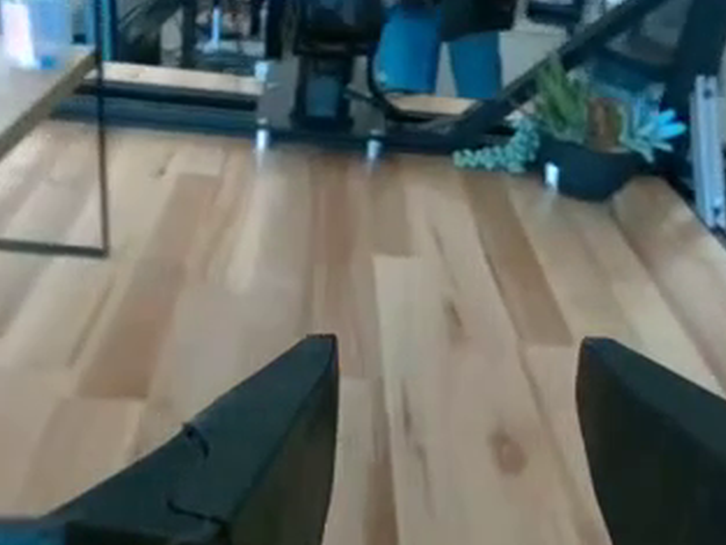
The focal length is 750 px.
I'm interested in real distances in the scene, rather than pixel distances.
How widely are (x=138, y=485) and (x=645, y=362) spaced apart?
0.204ft

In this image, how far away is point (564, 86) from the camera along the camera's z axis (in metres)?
0.66

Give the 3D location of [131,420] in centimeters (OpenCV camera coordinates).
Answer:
(-12.1, 7.8, 40.6)

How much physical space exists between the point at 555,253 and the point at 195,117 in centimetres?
37.3

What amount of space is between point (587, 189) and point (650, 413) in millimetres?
643

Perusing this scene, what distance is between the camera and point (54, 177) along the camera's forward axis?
24.79 inches

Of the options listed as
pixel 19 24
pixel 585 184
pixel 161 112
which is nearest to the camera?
pixel 19 24

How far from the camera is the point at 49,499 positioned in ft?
1.18

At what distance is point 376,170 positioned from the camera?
710mm

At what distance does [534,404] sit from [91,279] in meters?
0.30

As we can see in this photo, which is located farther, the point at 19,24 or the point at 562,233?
the point at 562,233

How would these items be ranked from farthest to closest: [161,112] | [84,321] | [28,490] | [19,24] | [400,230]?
[161,112] > [400,230] > [84,321] > [19,24] > [28,490]

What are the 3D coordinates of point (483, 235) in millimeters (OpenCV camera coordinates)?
(102, -31, 623)

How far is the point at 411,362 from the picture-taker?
1.546 feet

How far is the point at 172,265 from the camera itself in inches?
21.12

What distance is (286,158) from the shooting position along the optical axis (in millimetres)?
714

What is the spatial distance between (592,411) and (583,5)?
36.4cm

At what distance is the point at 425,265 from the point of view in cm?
57.2

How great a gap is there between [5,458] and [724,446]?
0.38 m

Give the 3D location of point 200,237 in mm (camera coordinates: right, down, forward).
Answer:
(-121, -27, 571)

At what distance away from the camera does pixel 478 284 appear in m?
0.56

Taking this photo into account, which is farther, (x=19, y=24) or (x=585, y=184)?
(x=585, y=184)

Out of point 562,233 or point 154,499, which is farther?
point 562,233
